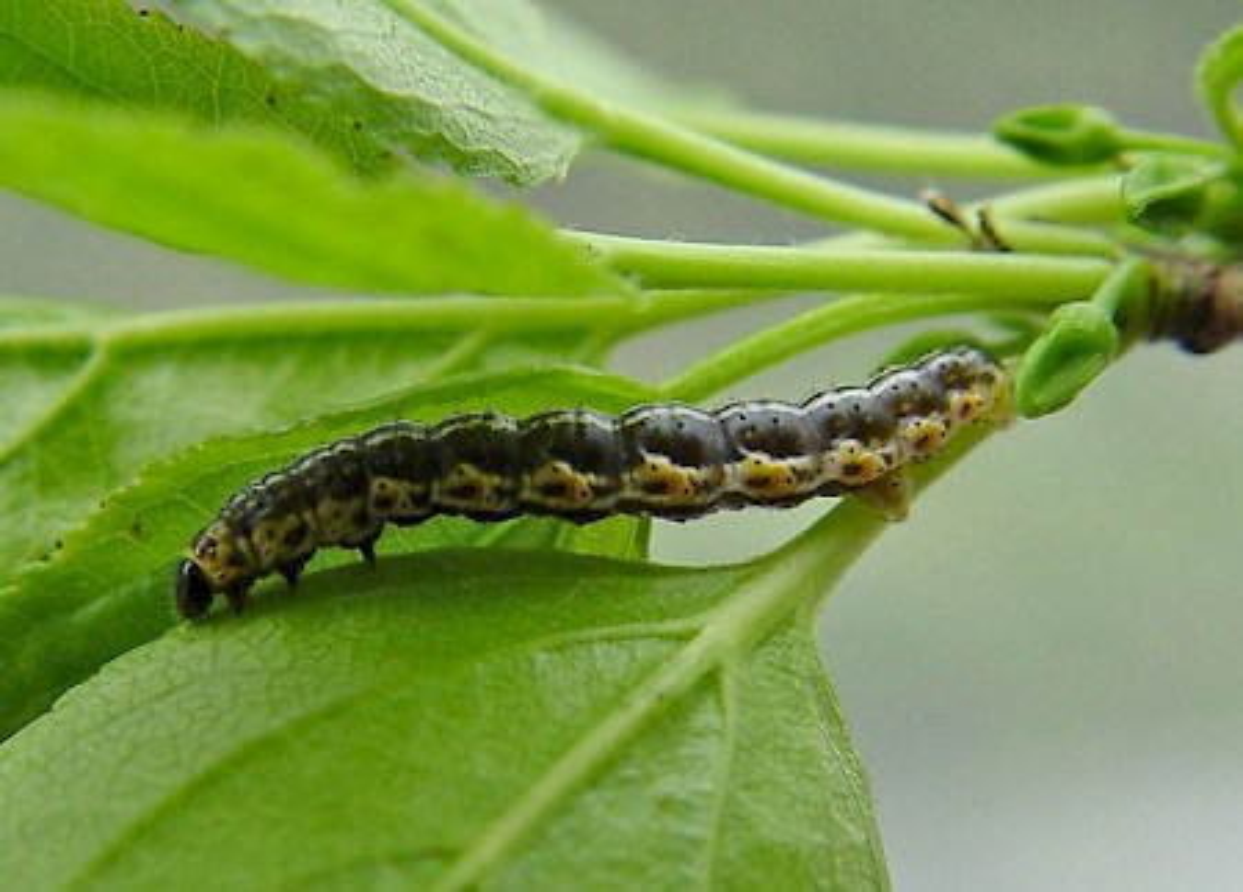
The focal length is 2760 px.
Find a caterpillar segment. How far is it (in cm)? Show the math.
Location: (592, 465)
Endpoints: (194, 539), (1006, 407)
Apparent size = sqrt((1006 - 194)^2 + (539 - 407)^2) = 823 px
Physical size: about 2.2 cm
Depth = focal length * physical size / apparent size = 2760 * 2.2 / 823 = 7.4 cm
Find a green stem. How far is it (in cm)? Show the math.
Location: (849, 269)
Endpoints: (584, 241), (1103, 274)
Apparent size = sqrt((1103 - 584)^2 + (274 - 241)^2) = 520 px
Physical size: about 1.3 cm
Depth = focal length * physical size / apparent size = 2760 * 1.3 / 520 = 6.9 cm
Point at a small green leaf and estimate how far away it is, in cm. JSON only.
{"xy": [1086, 341], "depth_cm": 6.9}
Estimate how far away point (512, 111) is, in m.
0.07
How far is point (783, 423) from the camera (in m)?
0.07
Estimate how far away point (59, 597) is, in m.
0.07
